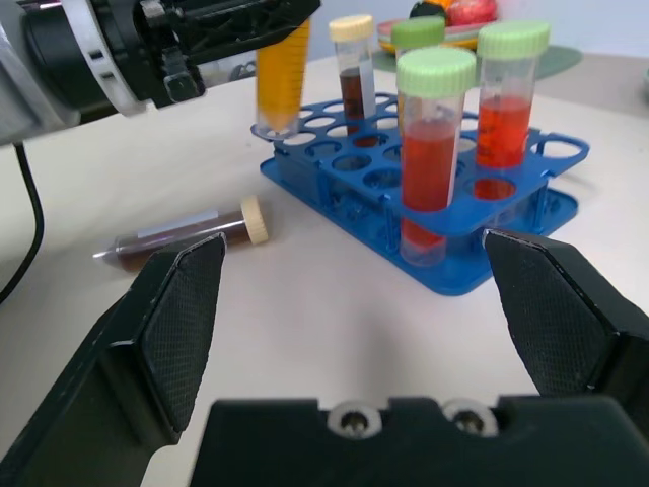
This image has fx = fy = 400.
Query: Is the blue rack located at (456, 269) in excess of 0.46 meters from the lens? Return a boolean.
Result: False
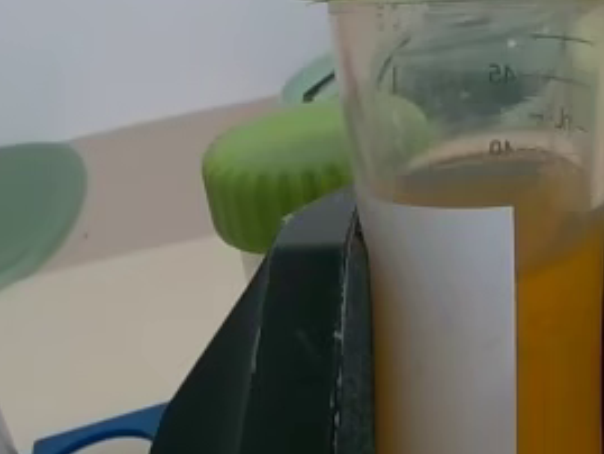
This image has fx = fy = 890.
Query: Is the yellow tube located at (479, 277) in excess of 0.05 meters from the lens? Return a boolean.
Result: True
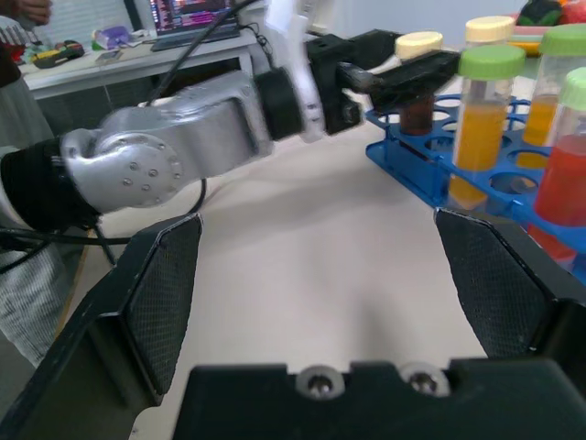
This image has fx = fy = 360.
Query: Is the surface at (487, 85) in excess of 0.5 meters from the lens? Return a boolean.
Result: False
